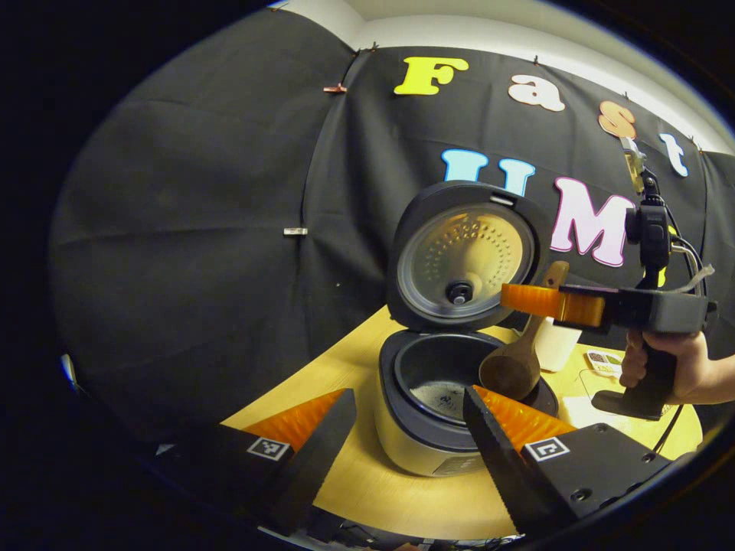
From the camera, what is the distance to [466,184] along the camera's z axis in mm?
243

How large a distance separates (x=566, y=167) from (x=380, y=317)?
0.891 metres

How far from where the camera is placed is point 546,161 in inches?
23.46

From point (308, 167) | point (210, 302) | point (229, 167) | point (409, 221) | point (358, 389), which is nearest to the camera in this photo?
point (409, 221)

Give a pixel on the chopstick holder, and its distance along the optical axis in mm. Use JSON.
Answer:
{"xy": [560, 344], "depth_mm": 434}

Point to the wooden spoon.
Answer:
(514, 368)

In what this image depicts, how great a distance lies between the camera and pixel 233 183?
60.0cm

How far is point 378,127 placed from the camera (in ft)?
2.603

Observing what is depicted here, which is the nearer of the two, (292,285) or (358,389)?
(358,389)

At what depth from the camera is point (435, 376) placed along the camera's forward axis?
372mm

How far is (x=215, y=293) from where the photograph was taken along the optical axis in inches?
25.20

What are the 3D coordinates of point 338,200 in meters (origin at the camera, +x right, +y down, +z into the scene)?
(-0.119, -0.328, 0.901)

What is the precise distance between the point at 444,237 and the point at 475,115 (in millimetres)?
776

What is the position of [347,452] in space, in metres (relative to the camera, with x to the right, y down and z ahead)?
(-0.045, 0.295, 0.272)

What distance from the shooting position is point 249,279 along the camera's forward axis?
2.486 feet

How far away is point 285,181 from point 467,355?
0.819 metres

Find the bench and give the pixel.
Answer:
(395,497)

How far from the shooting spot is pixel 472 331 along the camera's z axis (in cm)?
38.1

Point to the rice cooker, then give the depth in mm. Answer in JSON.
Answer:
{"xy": [429, 417], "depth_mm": 203}

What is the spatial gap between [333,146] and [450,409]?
3.382ft

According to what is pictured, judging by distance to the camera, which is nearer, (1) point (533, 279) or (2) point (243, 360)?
(1) point (533, 279)
